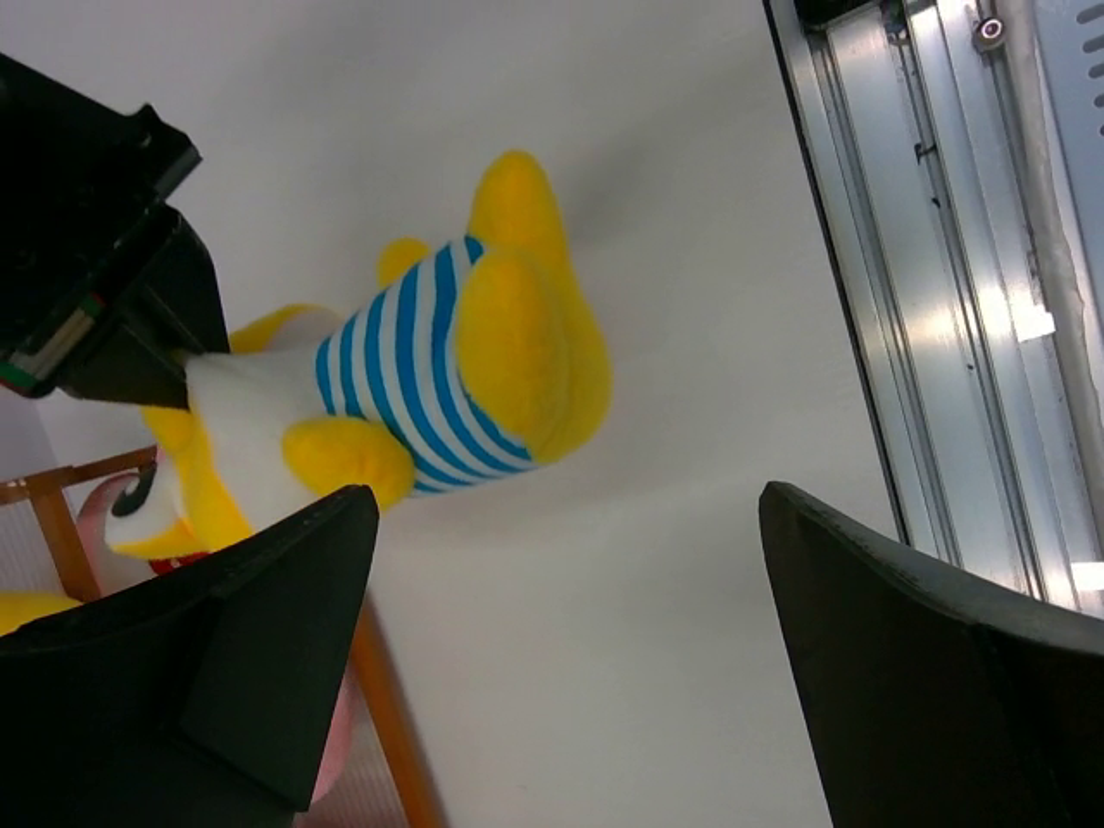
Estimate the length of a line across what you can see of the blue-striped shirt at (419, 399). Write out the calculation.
Physical span ≈ 6.9 cm
Edges: (392, 285), (442, 493)
Span in pixels = √((442 − 392)² + (493 − 285)²) = 214 px
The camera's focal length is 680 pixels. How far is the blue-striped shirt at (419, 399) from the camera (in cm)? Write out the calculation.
Distance from the camera = focal length × physical span ÷ span in pixels = 680 × 6.9 ÷ 214 = 21.9 cm
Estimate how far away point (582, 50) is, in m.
0.338
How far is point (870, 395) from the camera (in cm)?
31.7
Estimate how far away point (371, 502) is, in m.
0.147
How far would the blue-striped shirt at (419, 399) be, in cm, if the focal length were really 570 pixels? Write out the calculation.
Distance from the camera = focal length × physical span ÷ span in pixels = 570 × 6.9 ÷ 214 = 18.4 cm
